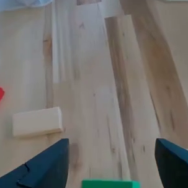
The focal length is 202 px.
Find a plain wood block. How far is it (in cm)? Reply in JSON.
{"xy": [37, 121], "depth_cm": 25.5}
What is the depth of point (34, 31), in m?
0.336
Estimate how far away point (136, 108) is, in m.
0.265
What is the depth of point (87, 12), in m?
0.343
